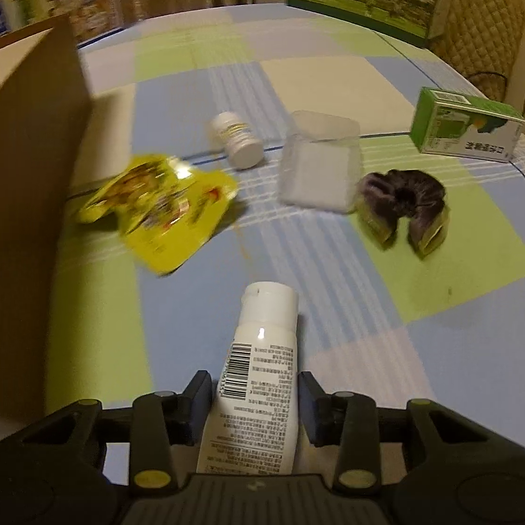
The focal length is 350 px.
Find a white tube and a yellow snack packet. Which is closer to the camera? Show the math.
White tube: at (259, 366), depth ~ 13.9 cm
Yellow snack packet: at (160, 207), depth ~ 22.1 cm
Comparison: 13.9 < 22.1
Closer to the camera: white tube
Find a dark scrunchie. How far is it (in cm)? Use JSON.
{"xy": [403, 205], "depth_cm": 22.0}
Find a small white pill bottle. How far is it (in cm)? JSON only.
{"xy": [236, 138], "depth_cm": 24.0}
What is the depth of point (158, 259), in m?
0.211
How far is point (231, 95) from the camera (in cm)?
31.0
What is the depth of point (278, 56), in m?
0.358
